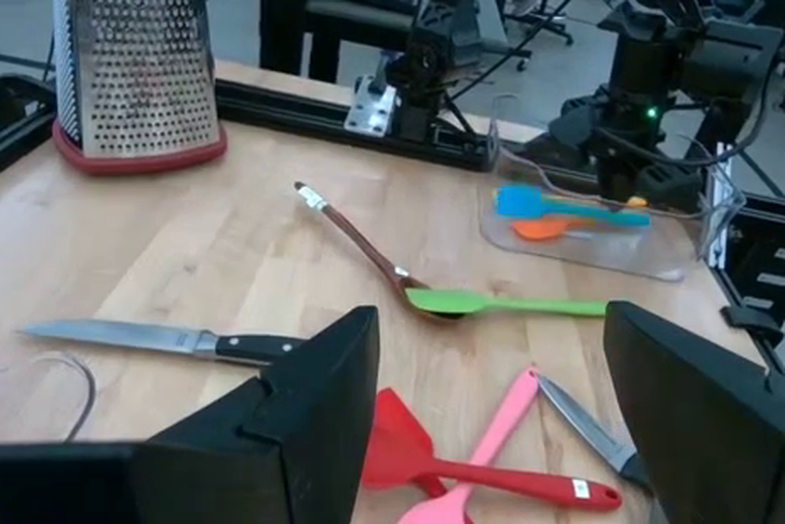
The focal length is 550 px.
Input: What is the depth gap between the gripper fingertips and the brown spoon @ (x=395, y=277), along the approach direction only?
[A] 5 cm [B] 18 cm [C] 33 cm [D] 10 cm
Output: [C]
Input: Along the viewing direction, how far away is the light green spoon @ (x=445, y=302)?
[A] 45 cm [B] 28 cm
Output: [A]
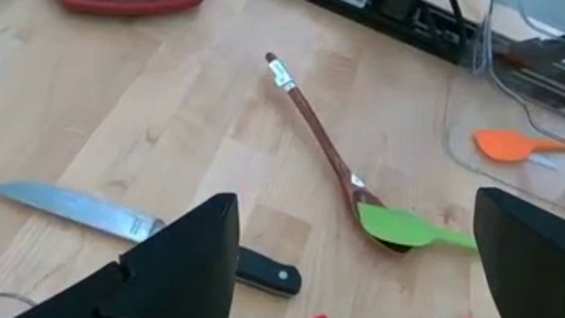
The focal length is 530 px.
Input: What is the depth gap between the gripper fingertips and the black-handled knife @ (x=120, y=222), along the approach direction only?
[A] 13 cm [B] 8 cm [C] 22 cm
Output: [C]
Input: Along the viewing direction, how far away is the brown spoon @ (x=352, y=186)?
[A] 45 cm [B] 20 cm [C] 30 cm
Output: [A]
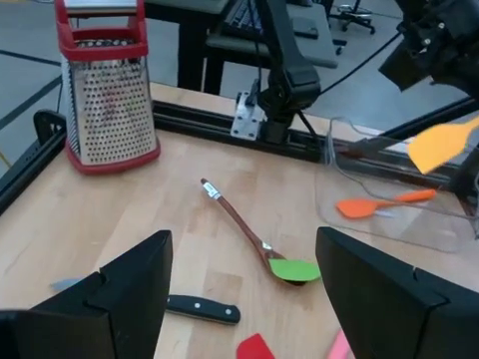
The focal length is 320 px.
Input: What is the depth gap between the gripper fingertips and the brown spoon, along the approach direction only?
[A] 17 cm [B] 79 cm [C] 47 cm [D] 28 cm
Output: [D]
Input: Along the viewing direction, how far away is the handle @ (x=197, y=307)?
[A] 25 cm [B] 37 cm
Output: [B]
